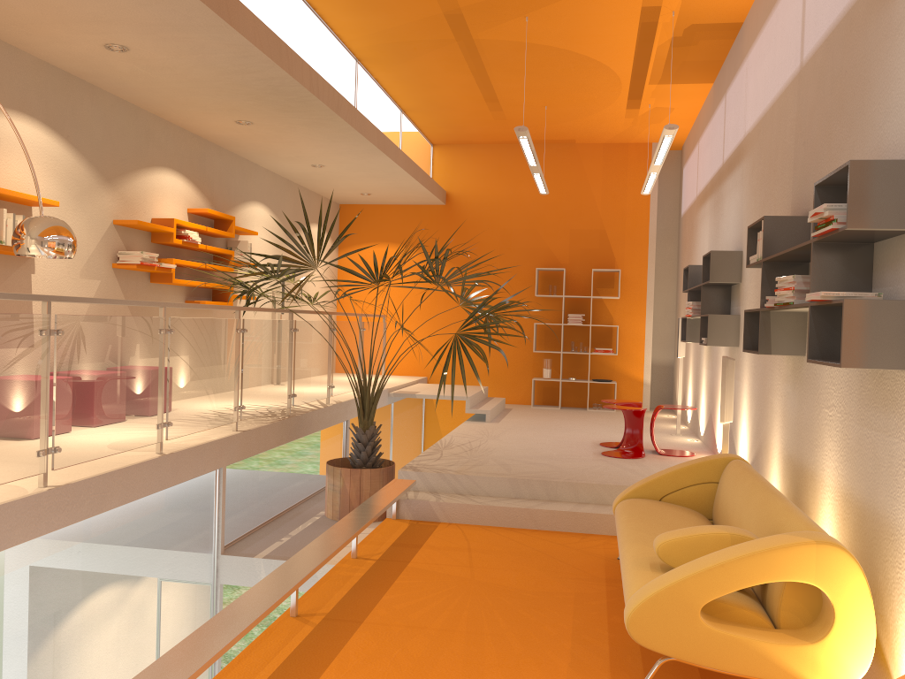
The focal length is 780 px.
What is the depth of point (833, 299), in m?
3.19
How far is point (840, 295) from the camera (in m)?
3.20
